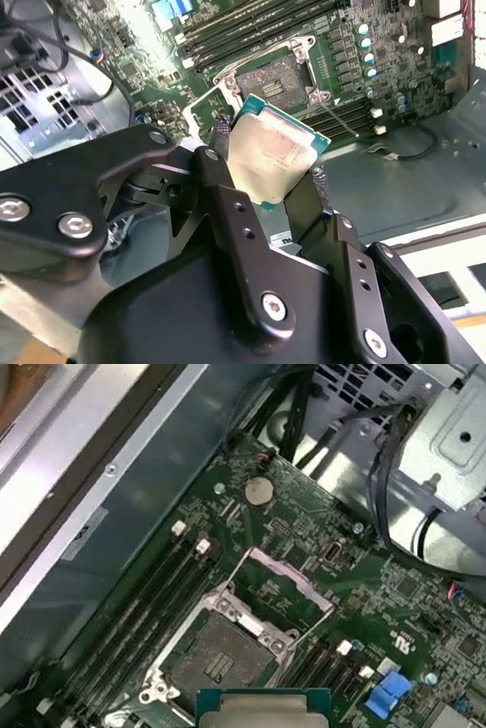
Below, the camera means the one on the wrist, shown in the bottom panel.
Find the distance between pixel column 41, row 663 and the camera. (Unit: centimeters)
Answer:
30.8 cm.
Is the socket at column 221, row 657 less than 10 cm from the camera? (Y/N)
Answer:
N.
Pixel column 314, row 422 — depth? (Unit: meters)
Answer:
0.357 m.
